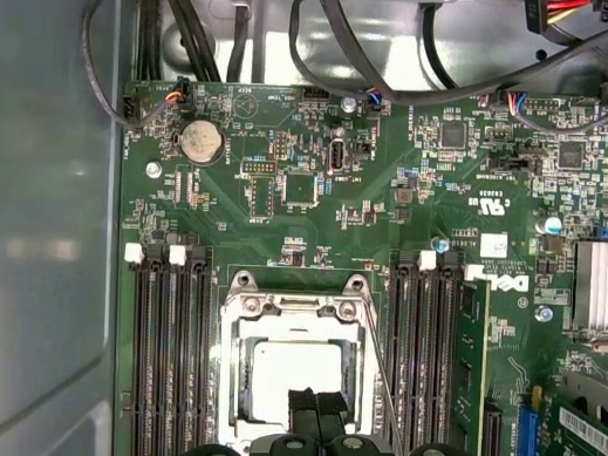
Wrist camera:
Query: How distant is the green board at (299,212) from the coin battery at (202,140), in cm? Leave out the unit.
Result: 5.8
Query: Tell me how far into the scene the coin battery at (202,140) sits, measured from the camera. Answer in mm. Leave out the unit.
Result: 220
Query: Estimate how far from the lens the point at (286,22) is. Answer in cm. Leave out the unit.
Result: 24.1
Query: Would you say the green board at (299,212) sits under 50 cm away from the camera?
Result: Yes.
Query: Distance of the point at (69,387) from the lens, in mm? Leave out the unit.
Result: 185
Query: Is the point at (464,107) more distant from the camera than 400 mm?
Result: No.
